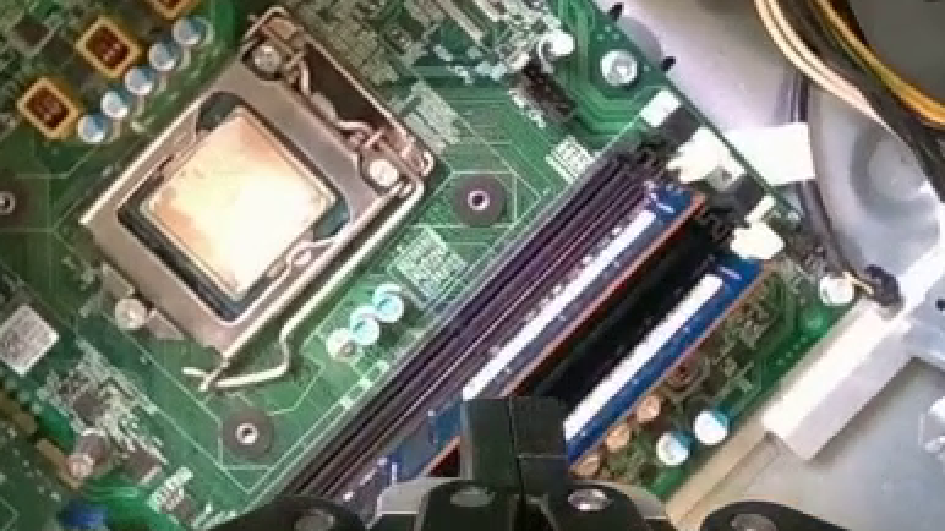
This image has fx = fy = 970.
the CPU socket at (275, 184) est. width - 4.8 cm
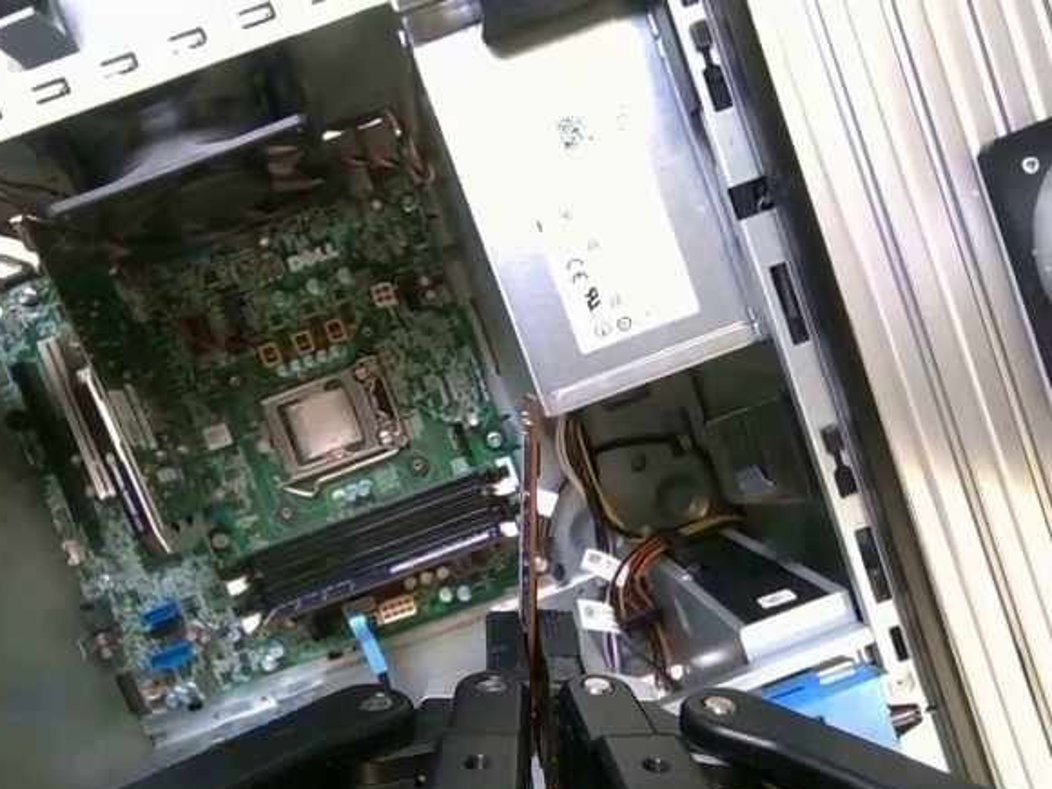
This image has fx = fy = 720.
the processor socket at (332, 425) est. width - 6.6 cm
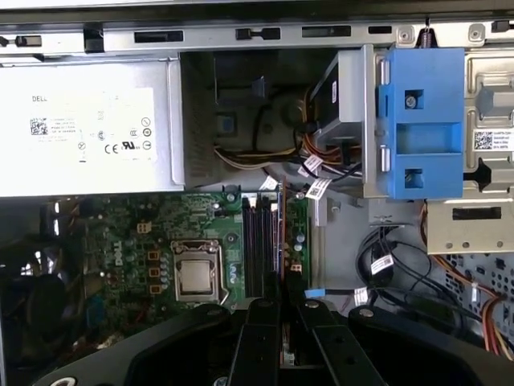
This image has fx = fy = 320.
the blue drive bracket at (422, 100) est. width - 4.5 cm
